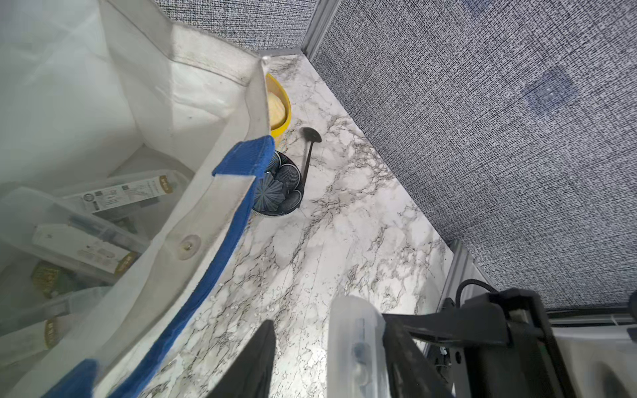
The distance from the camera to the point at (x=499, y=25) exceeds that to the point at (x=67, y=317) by 253 mm.
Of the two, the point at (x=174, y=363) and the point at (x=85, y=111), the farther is the point at (x=174, y=363).
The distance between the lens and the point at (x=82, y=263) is 207 mm.
